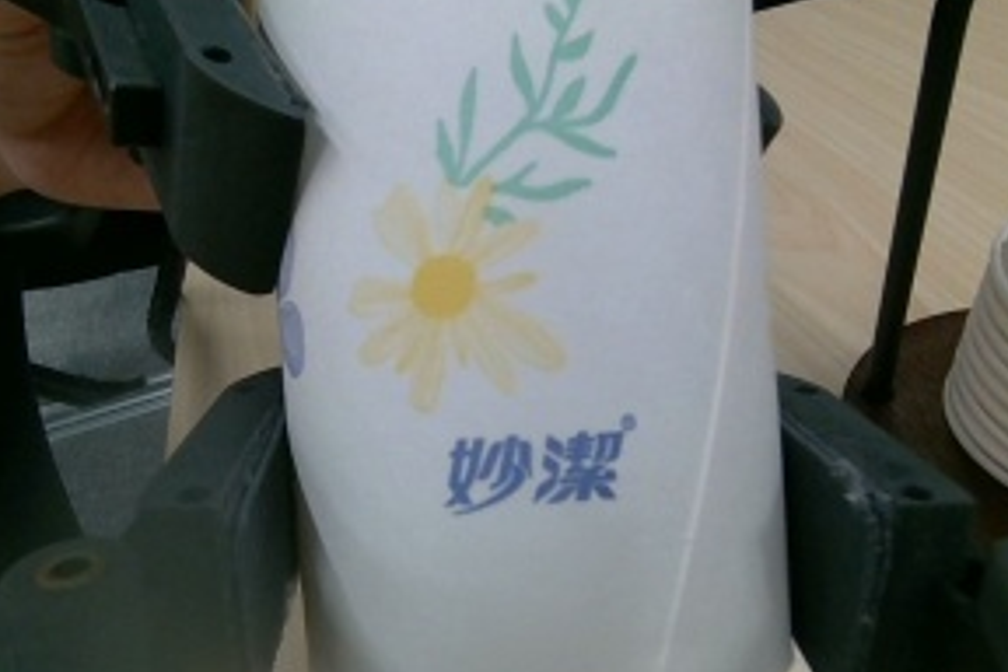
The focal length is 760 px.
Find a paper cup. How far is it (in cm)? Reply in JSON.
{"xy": [523, 306], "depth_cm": 6.1}
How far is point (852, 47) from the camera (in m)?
0.403
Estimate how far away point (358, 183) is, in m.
0.063
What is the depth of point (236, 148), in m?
0.065
